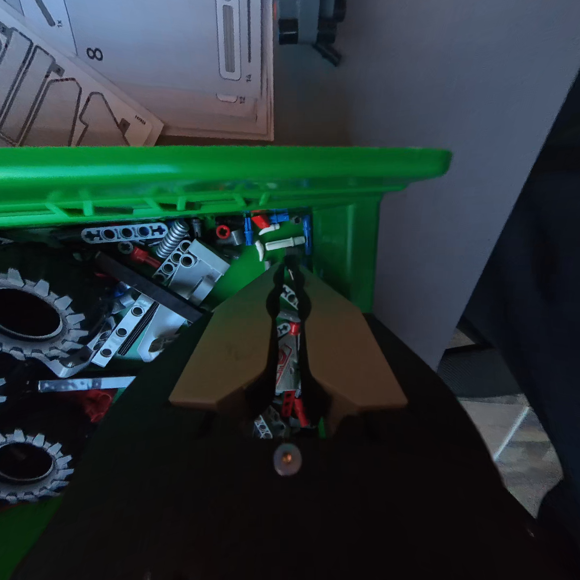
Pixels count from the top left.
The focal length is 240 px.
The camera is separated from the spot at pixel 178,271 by 136 millimetres.
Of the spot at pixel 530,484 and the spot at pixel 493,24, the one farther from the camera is the spot at pixel 530,484.
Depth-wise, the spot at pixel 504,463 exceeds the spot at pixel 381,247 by 1479 millimetres.
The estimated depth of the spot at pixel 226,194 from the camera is 67 millimetres.
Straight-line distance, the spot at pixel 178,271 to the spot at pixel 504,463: 2446 millimetres.
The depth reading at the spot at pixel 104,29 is 106 millimetres.
